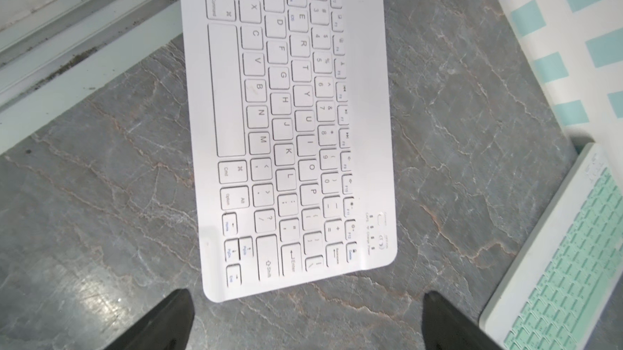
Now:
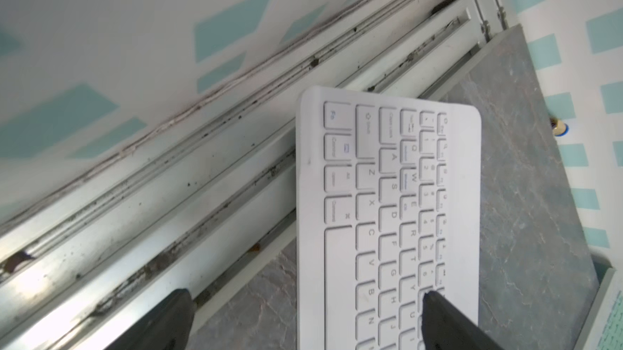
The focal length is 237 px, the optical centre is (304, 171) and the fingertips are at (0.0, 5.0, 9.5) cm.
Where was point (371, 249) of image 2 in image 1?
[257, 48]
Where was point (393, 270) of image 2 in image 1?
[283, 73]
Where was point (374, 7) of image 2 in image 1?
out of view
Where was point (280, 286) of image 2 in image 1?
[172, 70]
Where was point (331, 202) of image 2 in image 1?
out of view
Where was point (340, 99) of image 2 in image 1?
out of view
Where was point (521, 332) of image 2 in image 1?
[460, 181]
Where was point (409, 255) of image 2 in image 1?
[301, 63]
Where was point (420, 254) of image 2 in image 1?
[315, 65]
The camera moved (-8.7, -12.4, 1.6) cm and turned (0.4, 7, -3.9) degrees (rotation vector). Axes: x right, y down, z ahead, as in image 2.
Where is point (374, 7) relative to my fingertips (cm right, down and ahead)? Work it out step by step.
In image 1: out of view, so can't triangulate
Estimated depth ≈ 19.8 cm
Right of the camera ≈ 5.8 cm
Down from the camera ≈ -12.8 cm
From the fingertips = (right, down, depth) − fingertips = (5.8, -12.8, 19.8) − (0.0, 5.0, 9.5) = (5.8, -17.8, 10.3) cm
If I closed now, would that point be between the fingertips? no
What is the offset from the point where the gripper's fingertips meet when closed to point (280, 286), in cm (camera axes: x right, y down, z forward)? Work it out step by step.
In image 1: (172, 70)
Lens distortion: small
With the camera's turn undone = (172, 70) rotated by (-0.4, -7, 3.9) degrees = (140, 54)
Parallax in y = 54 − 286 = -232 px
Pixels from centre = 54 − 171 = -117 px
Depth = (focal length × move down − pixels from centre × move ahead) / parallax = (237 × (-12.4) − (-117) × 1.6) / (-232) = (-2938.8 − (-187.2)) / (-232) = -2751.6 / (-232) = 11.9 cm
Right of the camera ≈ -1.2 cm
Down from the camera ≈ 5.4 cm
From the fingertips = (right, down, depth) − fingertips = (-1.2, 5.4, 11.9) − (0.0, 5.0, 9.5) = (-1.2, 0.4, 2.4) cm
If I closed now, would that point be between the fingertips? no
